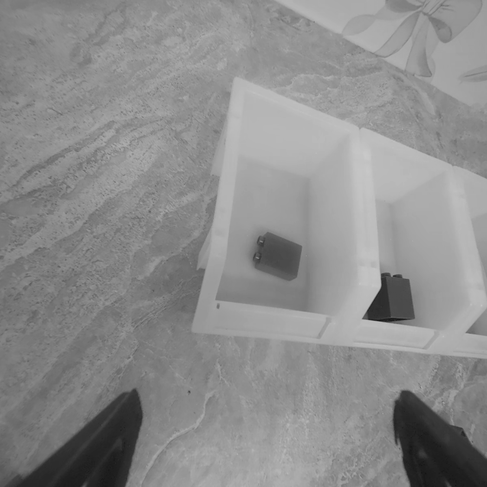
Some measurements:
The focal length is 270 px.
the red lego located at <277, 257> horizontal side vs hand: Right.
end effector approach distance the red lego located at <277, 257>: 16.2 cm.
